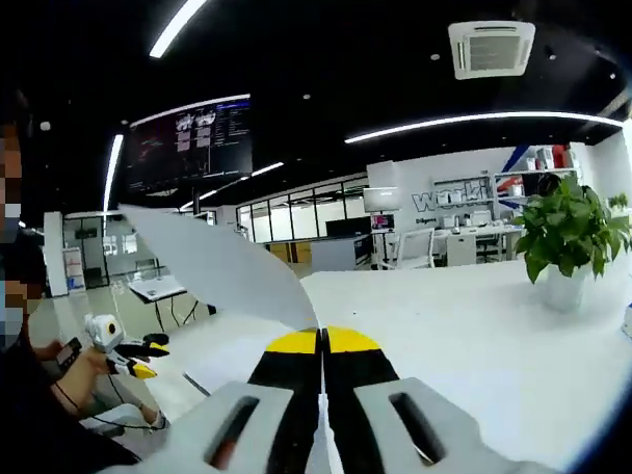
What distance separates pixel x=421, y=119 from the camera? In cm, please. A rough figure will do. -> 303cm from the camera.
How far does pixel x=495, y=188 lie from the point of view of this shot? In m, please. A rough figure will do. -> Roughly 3.54m.
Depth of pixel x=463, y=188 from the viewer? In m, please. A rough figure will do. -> Maybe 4.21m.
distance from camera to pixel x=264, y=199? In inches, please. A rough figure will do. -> Looks like 240in.
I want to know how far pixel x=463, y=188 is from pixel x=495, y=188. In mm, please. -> About 837mm, straight-line.
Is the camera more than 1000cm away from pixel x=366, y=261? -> no
